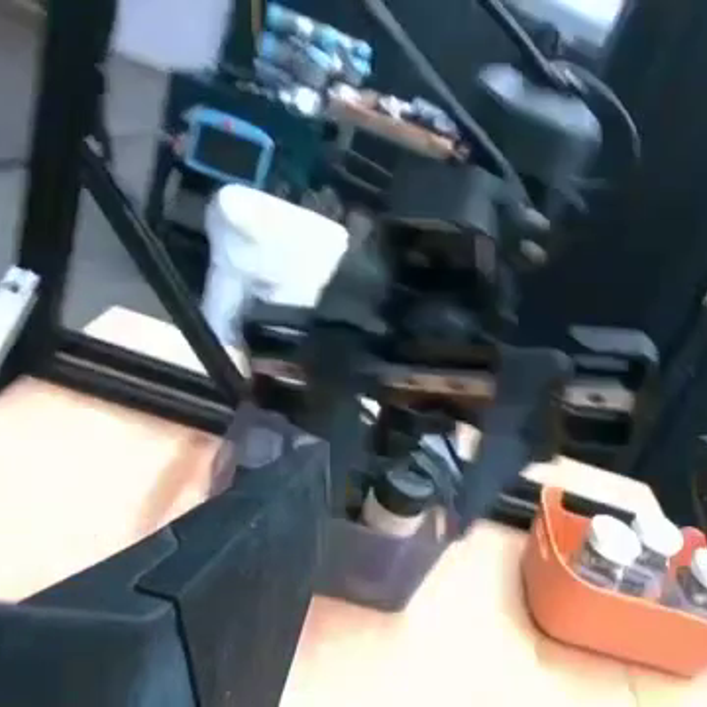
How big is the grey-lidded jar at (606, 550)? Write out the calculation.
Actual size ≈ 6.0 cm
Edges: (591, 581), (622, 520)
Apparent size = √((622 − 591)² + (581 − 520)²) = 68 px
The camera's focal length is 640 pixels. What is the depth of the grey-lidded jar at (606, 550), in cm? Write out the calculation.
Distance = focal length × actual size / apparent size = 640 × 6.0 / 68 = 56.5 cm
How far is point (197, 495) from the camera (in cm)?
55.4
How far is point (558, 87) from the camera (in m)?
0.327
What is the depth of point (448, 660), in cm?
50.4
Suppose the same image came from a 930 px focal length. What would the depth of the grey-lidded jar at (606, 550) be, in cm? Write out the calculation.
Distance = focal length × actual size / apparent size = 930 × 6.0 / 68 = 82.1 cm
